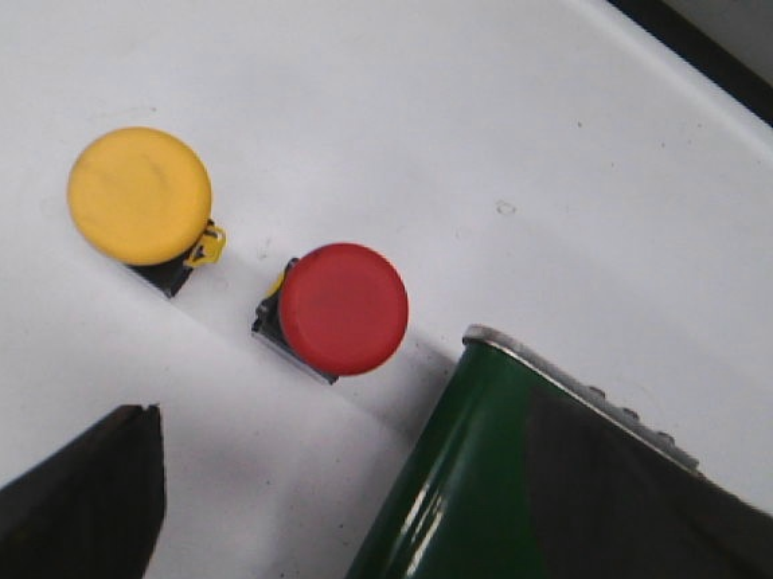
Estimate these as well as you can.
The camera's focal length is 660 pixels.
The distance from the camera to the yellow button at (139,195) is 18.5 cm.
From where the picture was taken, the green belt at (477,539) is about 19.6 cm away.
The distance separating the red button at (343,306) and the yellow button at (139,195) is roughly 6.6 cm.
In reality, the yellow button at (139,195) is 3.8 cm wide.
